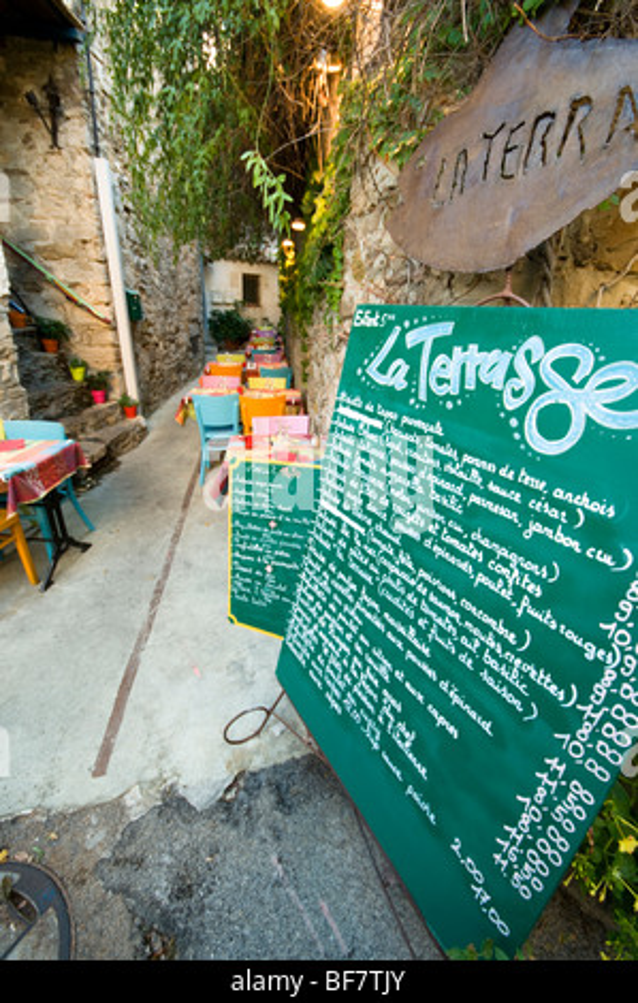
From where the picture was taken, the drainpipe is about 15.6 ft away.
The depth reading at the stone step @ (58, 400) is 14.9 ft.
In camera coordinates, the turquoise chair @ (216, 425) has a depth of 13.5 ft.
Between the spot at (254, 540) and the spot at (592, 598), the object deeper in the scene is the spot at (254, 540).
